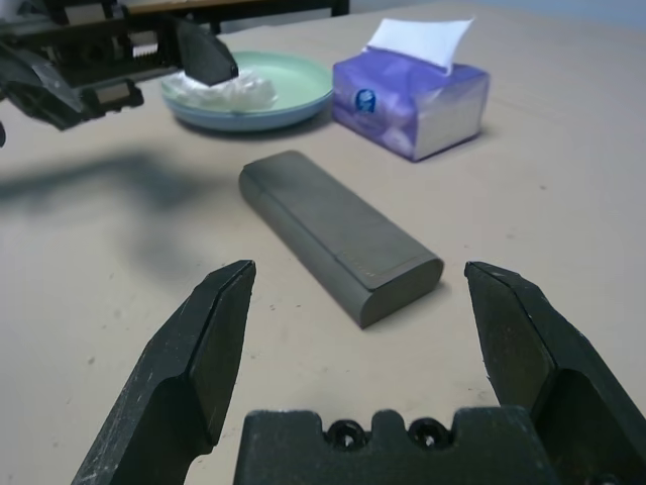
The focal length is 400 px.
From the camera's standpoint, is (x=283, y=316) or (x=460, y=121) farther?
(x=460, y=121)

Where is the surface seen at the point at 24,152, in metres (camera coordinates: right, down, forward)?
(-0.261, -0.078, 0.348)

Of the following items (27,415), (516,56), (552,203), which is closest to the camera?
(27,415)

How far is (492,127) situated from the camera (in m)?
0.410

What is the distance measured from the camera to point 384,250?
21.1 centimetres

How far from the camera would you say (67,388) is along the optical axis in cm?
17.4

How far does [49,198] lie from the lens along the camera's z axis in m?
0.291

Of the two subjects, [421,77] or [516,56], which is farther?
[516,56]

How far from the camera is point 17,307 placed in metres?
0.209

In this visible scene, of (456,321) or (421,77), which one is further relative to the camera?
(421,77)

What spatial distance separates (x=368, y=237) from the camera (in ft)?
0.719

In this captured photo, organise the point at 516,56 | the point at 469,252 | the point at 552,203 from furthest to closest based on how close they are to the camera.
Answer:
the point at 516,56
the point at 552,203
the point at 469,252

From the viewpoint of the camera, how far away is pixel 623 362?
19.1cm

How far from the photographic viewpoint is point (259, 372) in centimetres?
18.4

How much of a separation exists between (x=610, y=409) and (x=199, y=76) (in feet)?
0.748

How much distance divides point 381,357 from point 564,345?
0.119 meters

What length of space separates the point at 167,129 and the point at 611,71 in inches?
24.62

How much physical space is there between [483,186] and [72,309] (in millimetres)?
296

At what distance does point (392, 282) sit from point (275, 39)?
638mm

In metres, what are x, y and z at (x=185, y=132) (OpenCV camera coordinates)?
(-0.129, -0.104, 0.385)

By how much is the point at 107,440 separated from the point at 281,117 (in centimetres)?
33.9

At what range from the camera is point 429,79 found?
0.333 metres

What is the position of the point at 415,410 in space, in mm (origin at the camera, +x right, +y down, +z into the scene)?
(42, 73, 170)
